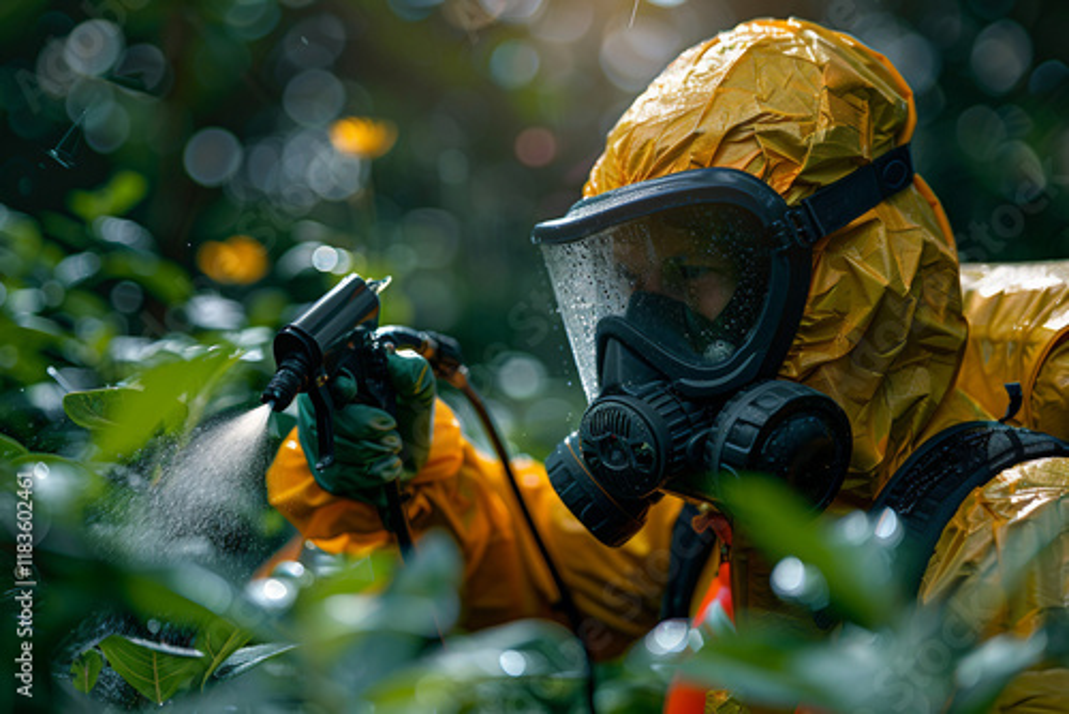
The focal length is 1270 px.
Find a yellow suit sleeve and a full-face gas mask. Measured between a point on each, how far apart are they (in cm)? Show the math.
Yellow suit sleeve: at (494, 537), depth ≈ 103.1 cm
Full-face gas mask: at (695, 338), depth ≈ 83.9 cm
Gap across the image ≈ 21.1 cm
Depth gap = 103.1 − 83.9 = 19.2 cm
Straight-line distance = √(gap across the image² + depth gap²) = √(21.1² + 19.2²) = 28.5 cm
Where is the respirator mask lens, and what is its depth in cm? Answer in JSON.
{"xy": [663, 289], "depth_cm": 84.7}
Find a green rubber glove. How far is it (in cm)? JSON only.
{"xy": [373, 432], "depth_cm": 90.8}
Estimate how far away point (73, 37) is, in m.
1.077
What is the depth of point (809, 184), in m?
0.815
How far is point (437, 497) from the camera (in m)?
1.000
